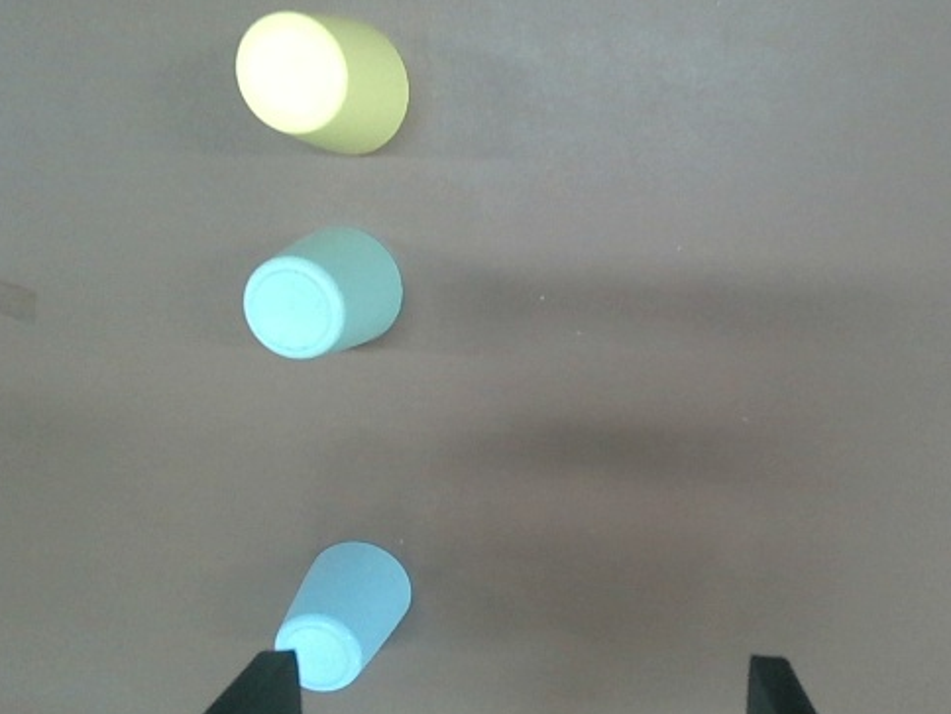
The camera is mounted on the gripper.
Where does the yellow cup near (323, 79) sit, left or right, with respect to the gripper? Answer: Left.
Work out where to send the fingers, relative to themselves, to reach the light blue cup near (327, 296). Answer: Left by 12.3 cm, then up by 8.5 cm, then forward by 25.3 cm.
From the fingertips, how far forward (along the gripper axis) is the yellow cup near (323, 79)? Answer: About 23.5 cm.
how much up/down does the arm need to go, in the tool frame, to face the yellow cup near (323, 79) straight on Answer: Up by 19.1 cm.
